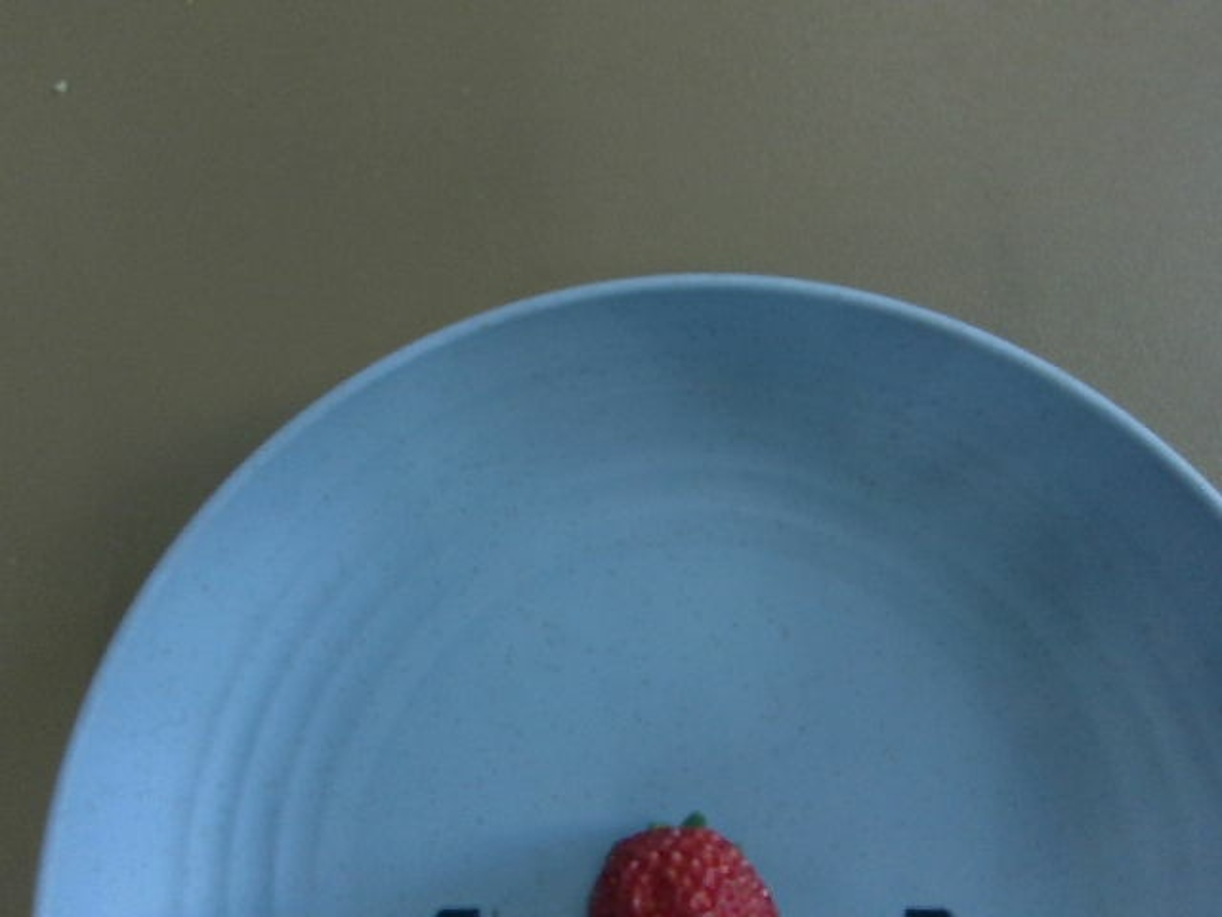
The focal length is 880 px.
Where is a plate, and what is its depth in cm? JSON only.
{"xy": [631, 575], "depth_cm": 17.2}
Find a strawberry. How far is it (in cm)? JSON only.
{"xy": [682, 877], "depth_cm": 15.8}
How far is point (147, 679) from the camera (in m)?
0.15
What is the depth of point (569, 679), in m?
0.17
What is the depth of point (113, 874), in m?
0.15
